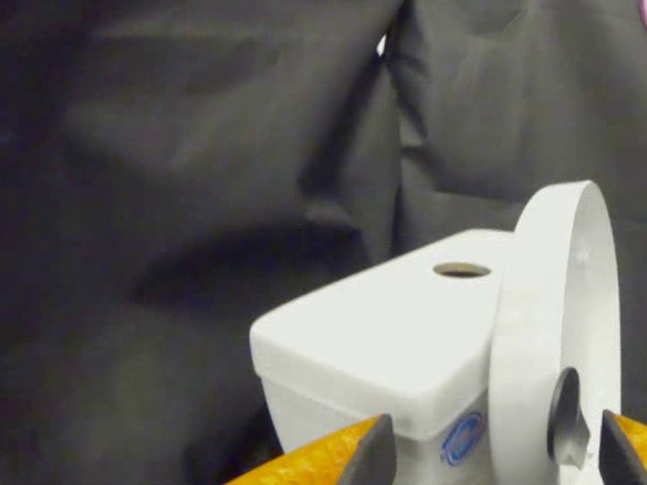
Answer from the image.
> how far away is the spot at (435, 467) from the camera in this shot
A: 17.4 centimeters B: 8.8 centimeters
A
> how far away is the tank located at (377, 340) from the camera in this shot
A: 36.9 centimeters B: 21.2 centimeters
B
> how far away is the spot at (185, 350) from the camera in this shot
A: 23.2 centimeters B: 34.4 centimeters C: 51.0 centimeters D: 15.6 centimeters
B
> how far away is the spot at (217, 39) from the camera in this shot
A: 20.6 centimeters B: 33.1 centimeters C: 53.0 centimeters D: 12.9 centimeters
B
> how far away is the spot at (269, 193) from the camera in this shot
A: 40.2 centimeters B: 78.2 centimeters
A
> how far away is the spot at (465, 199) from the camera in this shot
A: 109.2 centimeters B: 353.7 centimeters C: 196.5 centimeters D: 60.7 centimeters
D
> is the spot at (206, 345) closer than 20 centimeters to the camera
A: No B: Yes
A
